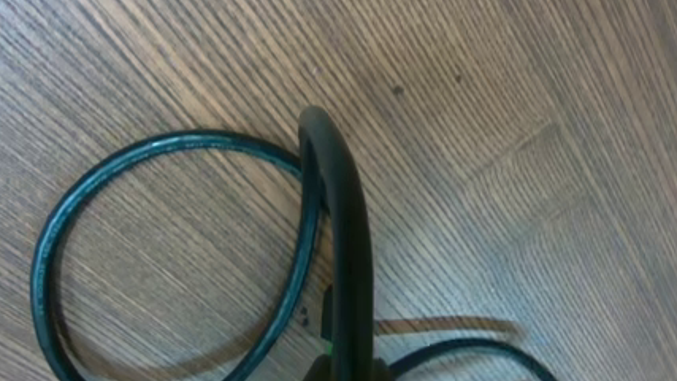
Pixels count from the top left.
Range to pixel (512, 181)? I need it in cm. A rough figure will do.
19 cm

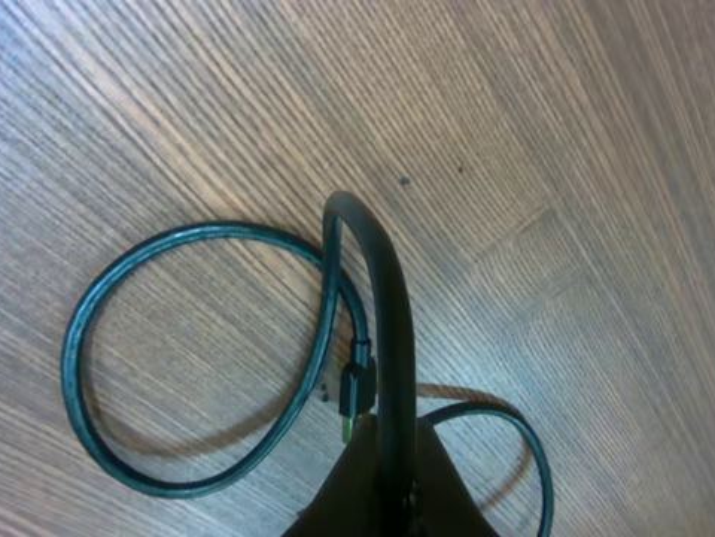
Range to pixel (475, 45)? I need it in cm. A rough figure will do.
15 cm

